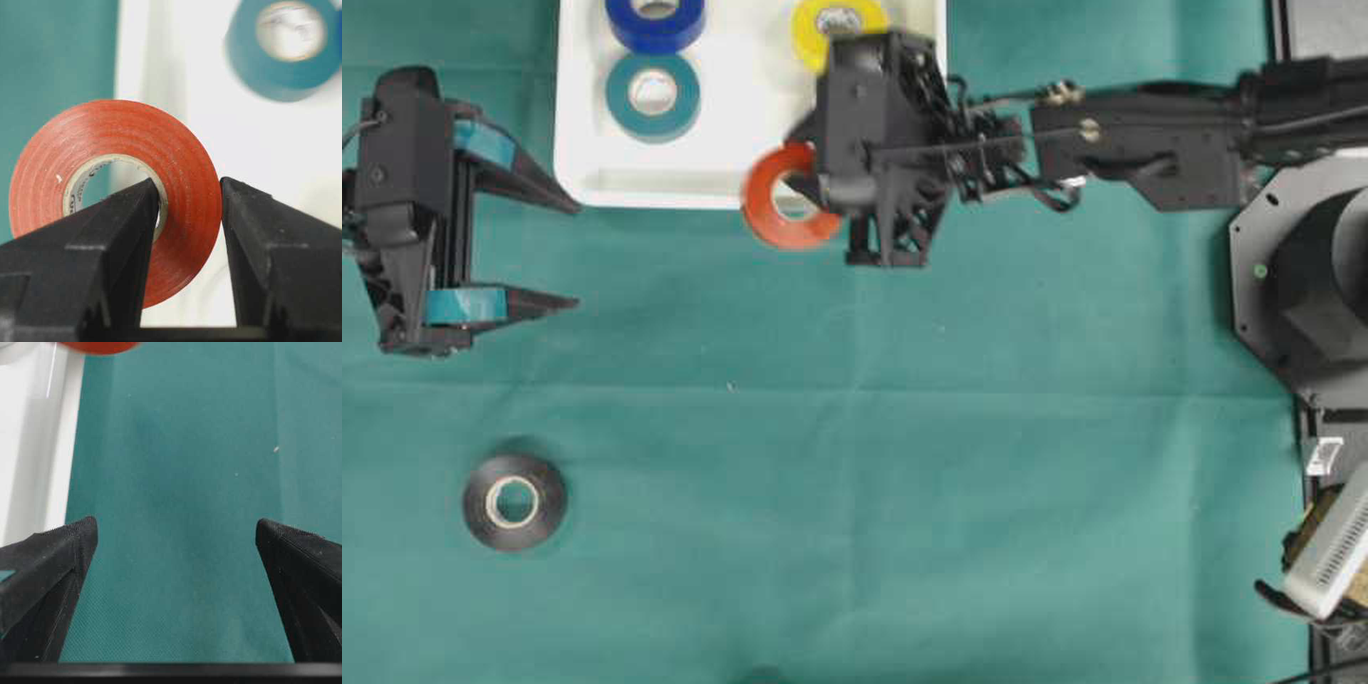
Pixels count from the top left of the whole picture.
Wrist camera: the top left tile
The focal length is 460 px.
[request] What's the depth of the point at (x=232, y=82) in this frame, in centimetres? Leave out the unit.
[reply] 27.0
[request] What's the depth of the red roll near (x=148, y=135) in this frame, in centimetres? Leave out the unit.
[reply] 14.3
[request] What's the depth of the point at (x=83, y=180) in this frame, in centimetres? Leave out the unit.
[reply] 14.8
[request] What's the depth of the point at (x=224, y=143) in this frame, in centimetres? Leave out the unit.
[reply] 26.1
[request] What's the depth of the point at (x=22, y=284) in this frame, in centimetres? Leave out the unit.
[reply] 8.0
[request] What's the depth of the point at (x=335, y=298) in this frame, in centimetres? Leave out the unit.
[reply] 7.7
